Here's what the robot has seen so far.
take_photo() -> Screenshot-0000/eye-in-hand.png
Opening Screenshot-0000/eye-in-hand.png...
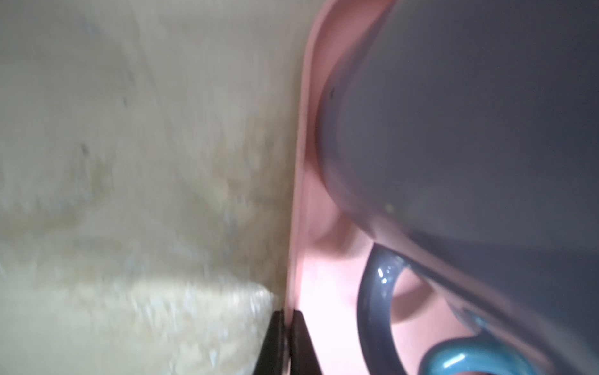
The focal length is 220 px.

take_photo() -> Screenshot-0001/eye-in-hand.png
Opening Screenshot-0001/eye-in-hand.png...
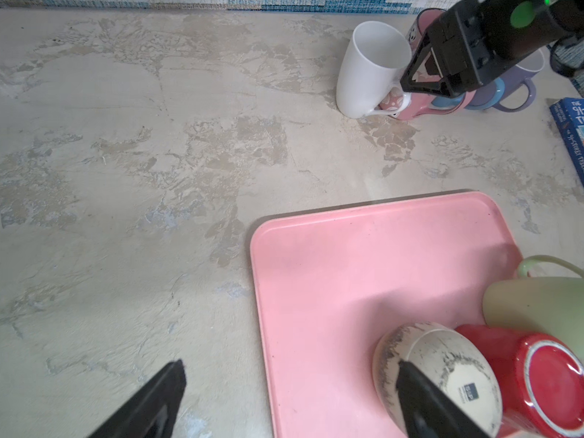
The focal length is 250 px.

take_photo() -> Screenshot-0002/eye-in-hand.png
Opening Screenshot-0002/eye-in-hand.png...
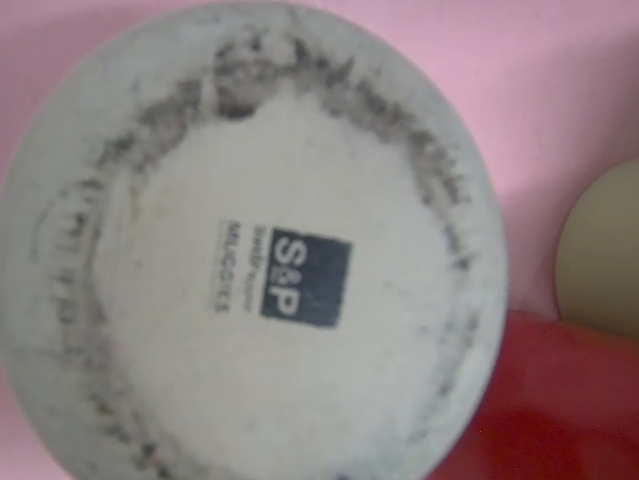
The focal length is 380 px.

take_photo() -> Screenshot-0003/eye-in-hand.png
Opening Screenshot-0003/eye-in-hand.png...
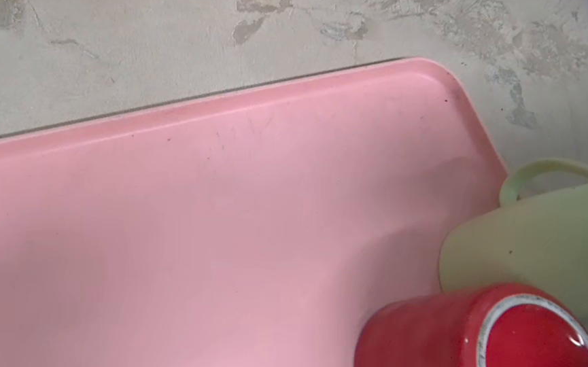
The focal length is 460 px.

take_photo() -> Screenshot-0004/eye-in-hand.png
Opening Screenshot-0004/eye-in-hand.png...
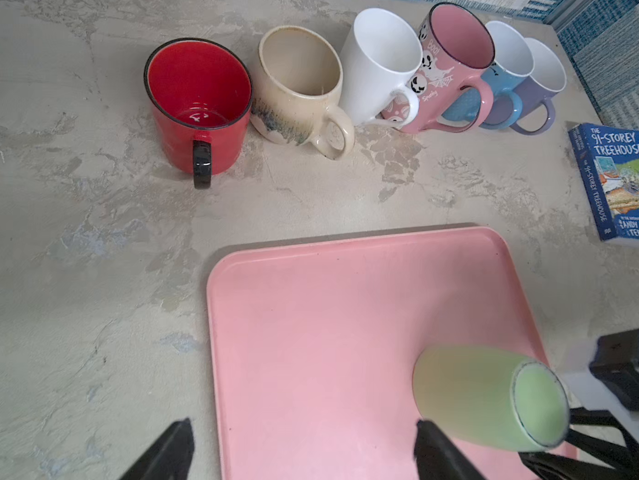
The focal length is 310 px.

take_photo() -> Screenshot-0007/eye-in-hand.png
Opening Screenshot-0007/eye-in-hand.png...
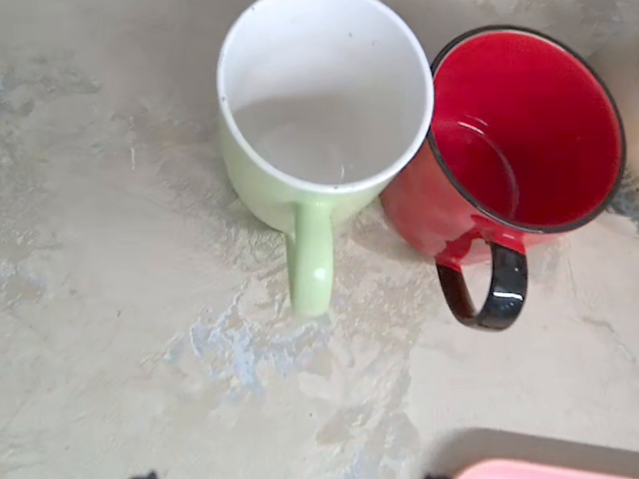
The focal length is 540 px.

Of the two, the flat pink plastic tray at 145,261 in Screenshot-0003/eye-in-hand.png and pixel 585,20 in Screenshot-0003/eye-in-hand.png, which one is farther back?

Pixel 585,20 in Screenshot-0003/eye-in-hand.png.

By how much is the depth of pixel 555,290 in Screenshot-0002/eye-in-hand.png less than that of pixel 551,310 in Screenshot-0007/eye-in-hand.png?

12.8 cm.

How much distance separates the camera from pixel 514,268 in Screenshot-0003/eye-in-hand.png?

28.3 cm.

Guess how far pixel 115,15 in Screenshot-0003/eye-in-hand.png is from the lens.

30.8 cm.

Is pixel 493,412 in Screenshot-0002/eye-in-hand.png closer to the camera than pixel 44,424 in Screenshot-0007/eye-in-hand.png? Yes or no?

Yes.

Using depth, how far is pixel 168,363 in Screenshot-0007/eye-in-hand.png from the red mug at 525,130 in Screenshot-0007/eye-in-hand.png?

20.8 cm.

